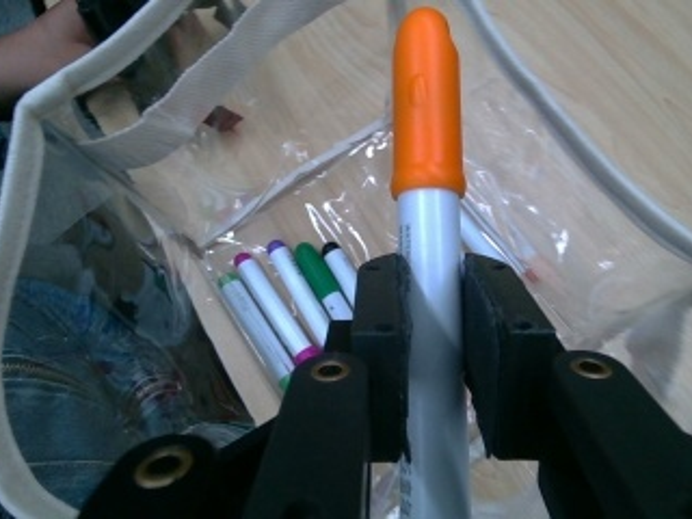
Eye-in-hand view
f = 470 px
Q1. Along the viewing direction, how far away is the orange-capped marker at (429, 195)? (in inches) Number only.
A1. 4.2

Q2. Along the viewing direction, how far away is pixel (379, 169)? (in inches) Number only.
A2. 14.9

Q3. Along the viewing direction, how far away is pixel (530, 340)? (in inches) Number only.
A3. 2.8

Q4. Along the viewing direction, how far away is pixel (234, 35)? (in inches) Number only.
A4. 9.6

